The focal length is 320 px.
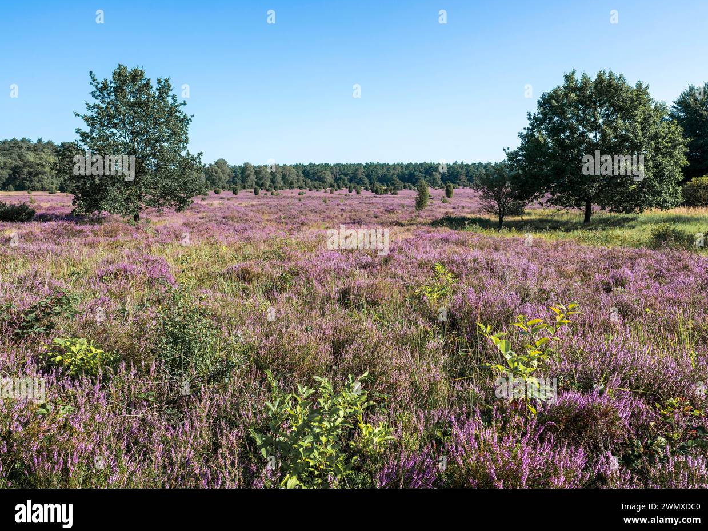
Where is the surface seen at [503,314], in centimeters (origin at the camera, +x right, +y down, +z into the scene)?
(209, 68, 449)

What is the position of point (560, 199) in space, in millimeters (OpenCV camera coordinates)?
(12799, -4048, 19918)

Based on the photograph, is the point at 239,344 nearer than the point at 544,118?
Yes

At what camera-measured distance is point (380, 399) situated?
2.77 metres

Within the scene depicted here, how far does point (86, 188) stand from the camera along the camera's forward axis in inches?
674

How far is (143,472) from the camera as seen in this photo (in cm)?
178

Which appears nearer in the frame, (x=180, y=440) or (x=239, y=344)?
(x=180, y=440)

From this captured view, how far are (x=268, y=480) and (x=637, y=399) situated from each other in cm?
275

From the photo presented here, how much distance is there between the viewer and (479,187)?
2291cm

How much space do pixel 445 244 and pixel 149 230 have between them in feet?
40.7

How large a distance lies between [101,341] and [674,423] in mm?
4805

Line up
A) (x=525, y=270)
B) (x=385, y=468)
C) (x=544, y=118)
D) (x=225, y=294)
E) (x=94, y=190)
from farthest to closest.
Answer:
(x=544, y=118), (x=94, y=190), (x=525, y=270), (x=225, y=294), (x=385, y=468)

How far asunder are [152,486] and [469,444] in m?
1.79

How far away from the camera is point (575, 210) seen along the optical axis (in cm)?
2715

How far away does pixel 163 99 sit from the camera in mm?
19501

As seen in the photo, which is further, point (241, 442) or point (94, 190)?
point (94, 190)

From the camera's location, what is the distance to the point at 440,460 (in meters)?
1.87

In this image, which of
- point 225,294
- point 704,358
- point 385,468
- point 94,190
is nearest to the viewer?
point 385,468

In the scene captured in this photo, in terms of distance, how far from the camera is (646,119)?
18.6 meters

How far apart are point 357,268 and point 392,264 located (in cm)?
98

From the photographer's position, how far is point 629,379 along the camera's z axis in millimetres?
2773

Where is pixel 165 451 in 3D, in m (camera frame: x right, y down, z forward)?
(-1.16, 1.15, 2.00)

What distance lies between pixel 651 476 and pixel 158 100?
24422 millimetres
